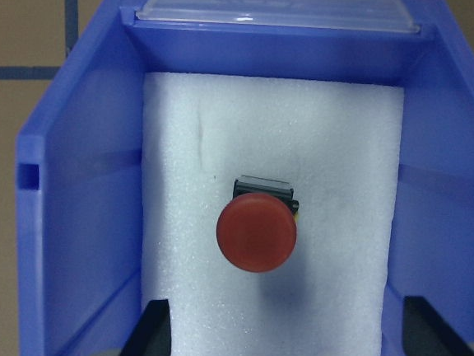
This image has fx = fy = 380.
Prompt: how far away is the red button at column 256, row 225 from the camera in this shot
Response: approx. 17.7 centimeters

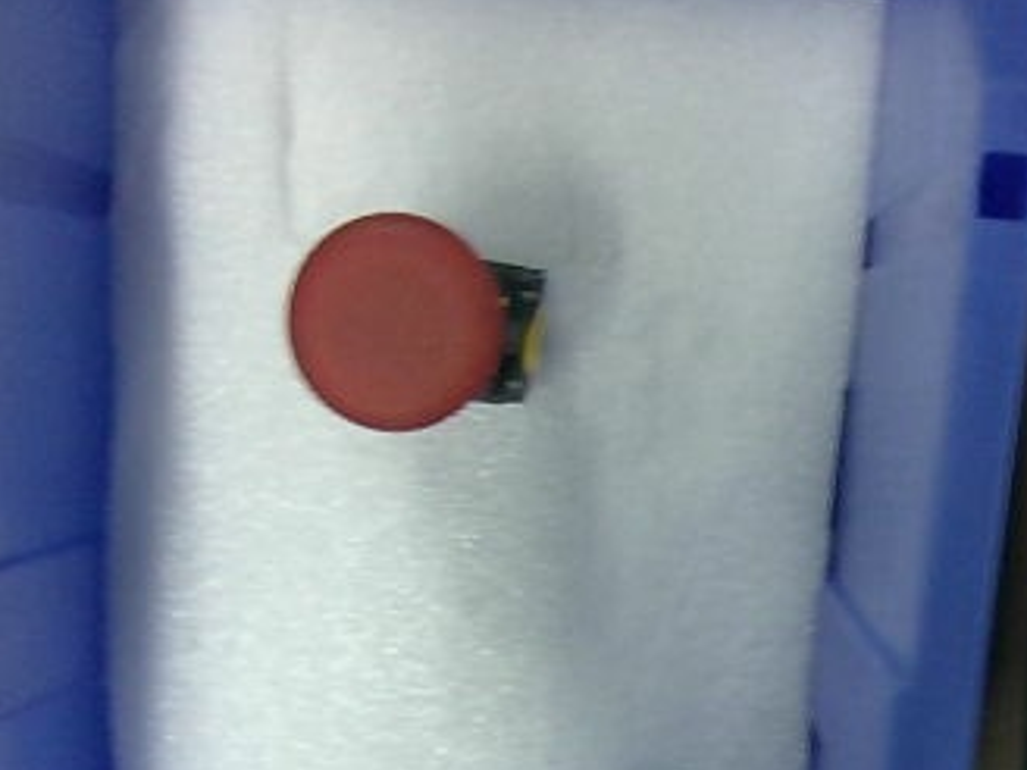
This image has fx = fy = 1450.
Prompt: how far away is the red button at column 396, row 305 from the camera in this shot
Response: approx. 27.8 centimeters

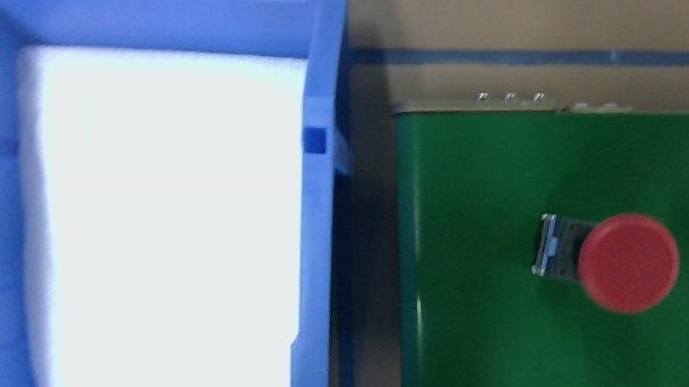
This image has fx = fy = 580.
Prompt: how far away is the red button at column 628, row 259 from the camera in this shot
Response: approx. 25.5 centimeters

